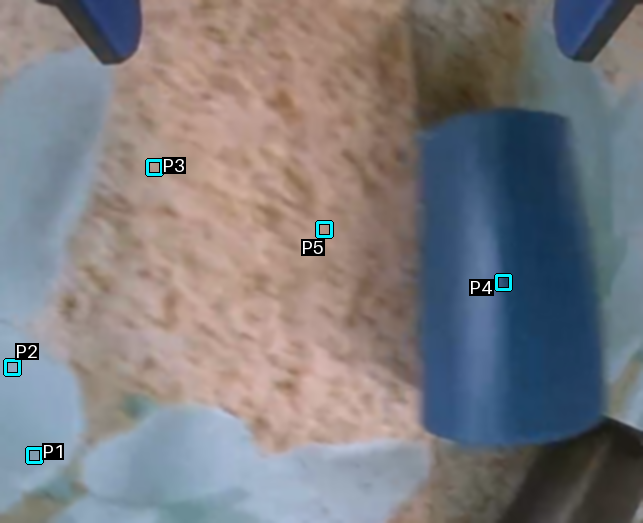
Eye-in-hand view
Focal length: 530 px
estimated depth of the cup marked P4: 6.6 inches
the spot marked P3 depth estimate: 7.3 inches
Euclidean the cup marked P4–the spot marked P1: 7.4 inches
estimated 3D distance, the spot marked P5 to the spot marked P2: 5.3 inches
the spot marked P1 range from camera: 7.0 inches
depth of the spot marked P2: 6.8 inches
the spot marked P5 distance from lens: 8.2 inches
